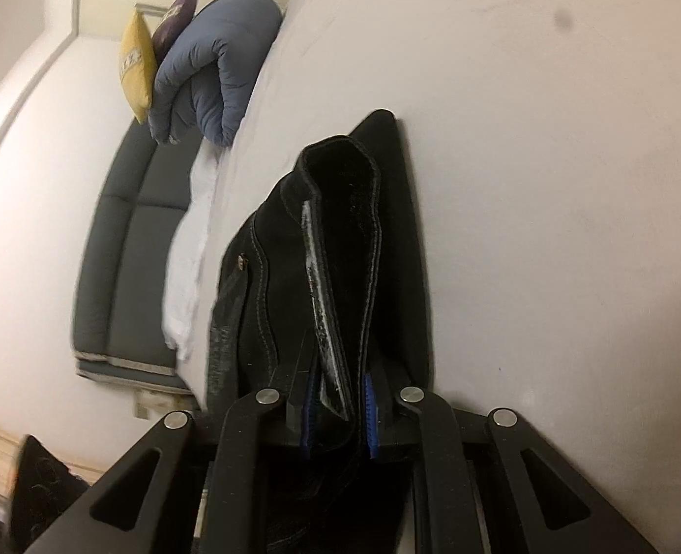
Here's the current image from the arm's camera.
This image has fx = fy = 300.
camera range to the point at (x=244, y=101): 0.76 metres.
the point at (x=239, y=106) vs the point at (x=297, y=388) farther: The point at (x=239, y=106).
the point at (x=122, y=320) → the point at (x=297, y=388) length: 1.78 metres.
distance from the point at (x=160, y=396) to the point at (x=244, y=101): 1.75 metres.
range the point at (x=157, y=398) to the point at (x=93, y=228): 1.10 metres.
estimated depth of the point at (x=157, y=398): 1.55 metres.
the point at (x=93, y=228) depth estimate: 1.25 metres.
